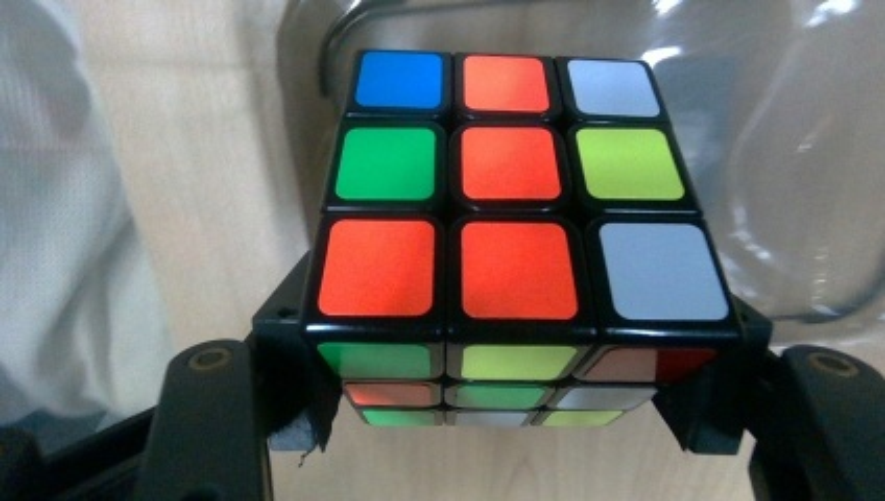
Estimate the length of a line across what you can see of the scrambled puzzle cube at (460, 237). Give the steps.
Real size ≈ 6.0 cm
Edges: (318, 237), (710, 237)
Size in the image = 710 - 318 = 392 px
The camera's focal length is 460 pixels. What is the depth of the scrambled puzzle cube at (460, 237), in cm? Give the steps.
Depth = focal length * real size / size in the image = 460 * 6.0 / 392 = 7.0 cm
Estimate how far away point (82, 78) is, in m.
0.165
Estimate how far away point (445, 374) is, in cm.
7.4
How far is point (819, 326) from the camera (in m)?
0.153
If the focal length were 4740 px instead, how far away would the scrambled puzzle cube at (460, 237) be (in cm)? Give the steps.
Depth = focal length * real size / size in the image = 4740 * 6.0 / 392 = 72.6 cm
